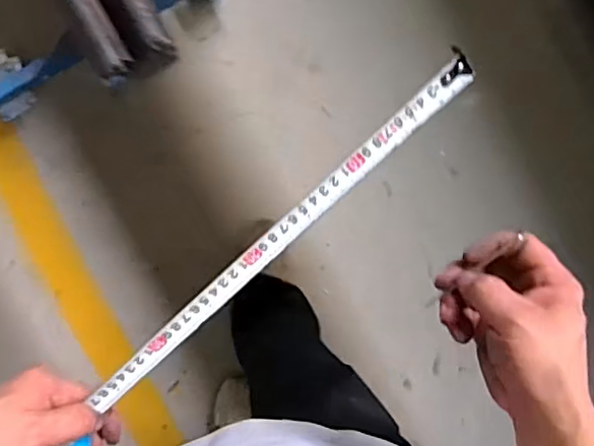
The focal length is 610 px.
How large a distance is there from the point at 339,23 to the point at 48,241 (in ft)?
2.876

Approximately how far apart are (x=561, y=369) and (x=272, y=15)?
123.5 cm

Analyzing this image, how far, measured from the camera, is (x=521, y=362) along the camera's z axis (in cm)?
41.0

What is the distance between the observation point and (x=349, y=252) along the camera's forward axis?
1.500m

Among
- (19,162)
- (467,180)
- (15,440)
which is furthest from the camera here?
(467,180)

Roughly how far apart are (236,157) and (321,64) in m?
0.301

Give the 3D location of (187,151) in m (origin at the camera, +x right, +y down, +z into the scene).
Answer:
(-0.263, -0.168, 1.467)

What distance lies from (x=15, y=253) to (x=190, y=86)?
574 millimetres

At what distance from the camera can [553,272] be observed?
437 mm

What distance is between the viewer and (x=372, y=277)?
4.919 ft

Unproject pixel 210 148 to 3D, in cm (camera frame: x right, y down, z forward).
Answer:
(-20.7, -17.5, 146.8)

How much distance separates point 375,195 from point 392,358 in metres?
0.400

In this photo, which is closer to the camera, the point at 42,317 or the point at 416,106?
the point at 416,106

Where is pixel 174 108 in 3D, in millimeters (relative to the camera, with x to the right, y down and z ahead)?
(-286, -265, 1430)

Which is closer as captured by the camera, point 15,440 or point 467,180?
point 15,440

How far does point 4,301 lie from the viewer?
1.431m

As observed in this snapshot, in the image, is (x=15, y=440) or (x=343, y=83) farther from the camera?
(x=343, y=83)

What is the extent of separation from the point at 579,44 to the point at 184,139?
39.80 inches

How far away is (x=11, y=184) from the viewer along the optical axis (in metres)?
1.412

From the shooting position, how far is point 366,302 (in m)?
1.503

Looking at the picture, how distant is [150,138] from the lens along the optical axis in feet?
4.746

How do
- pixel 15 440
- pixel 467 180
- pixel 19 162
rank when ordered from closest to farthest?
pixel 15 440 → pixel 19 162 → pixel 467 180

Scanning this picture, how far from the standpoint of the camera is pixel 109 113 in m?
1.405
